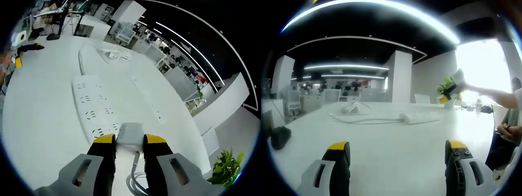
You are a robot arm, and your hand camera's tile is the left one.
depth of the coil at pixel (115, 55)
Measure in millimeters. 454
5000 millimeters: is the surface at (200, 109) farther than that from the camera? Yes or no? no
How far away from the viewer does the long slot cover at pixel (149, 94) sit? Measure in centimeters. 42.7
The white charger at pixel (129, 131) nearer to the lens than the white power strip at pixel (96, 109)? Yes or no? yes
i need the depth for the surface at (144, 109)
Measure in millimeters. 336
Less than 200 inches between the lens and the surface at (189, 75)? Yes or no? yes
